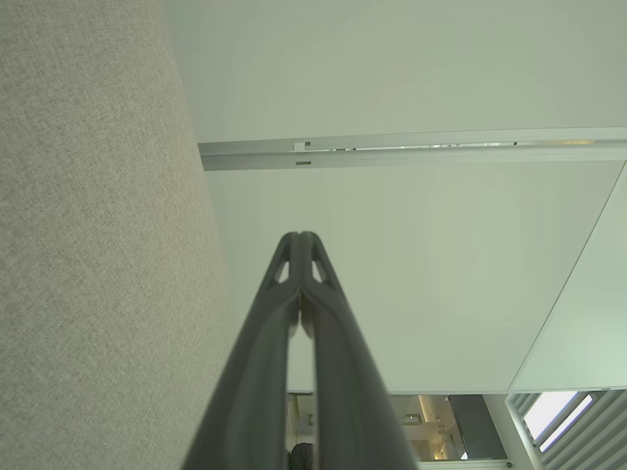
is the spot at pixel (626, 123) closer than 300 mm to the camera
A) No
B) Yes
A

How much farther from the camera is the spot at pixel (326, 31) than the spot at pixel (160, 249)?
A) 279 mm
B) 140 mm
C) 556 mm
A

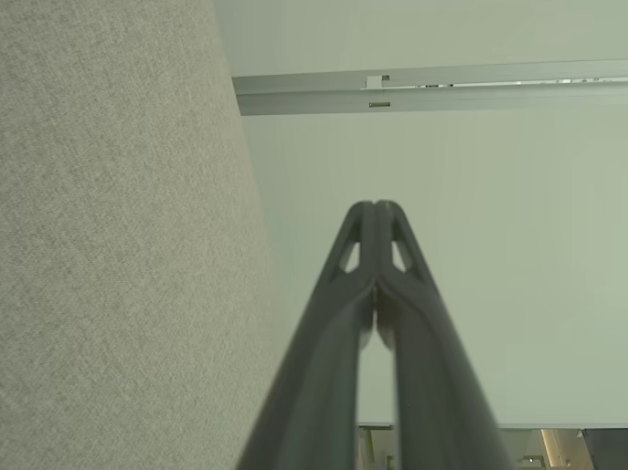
is the spot at pixel (441, 66) closer than 300 mm to the camera
A) Yes
B) No
B

How much farther from the camera is the spot at pixel (495, 259) than the spot at pixel (148, 36)?
A) 545 mm
B) 1065 mm
A

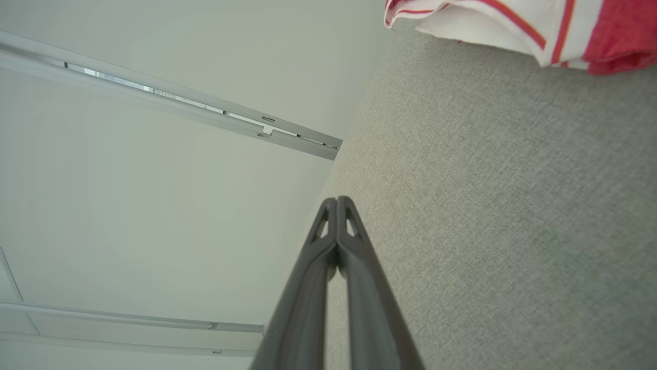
is the spot at pixel (553, 49) closer than 200 mm to the camera
A) No
B) Yes
B

How much farther from the camera is the spot at pixel (471, 304) than the spot at pixel (608, 331)?
A) 54 mm
B) 186 mm
C) 101 mm
A

